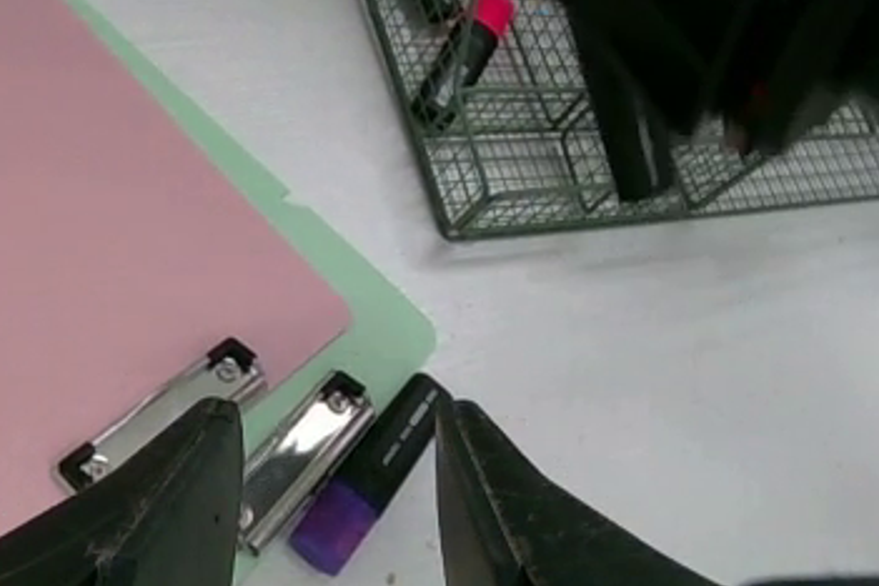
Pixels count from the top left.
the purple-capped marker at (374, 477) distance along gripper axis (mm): 130
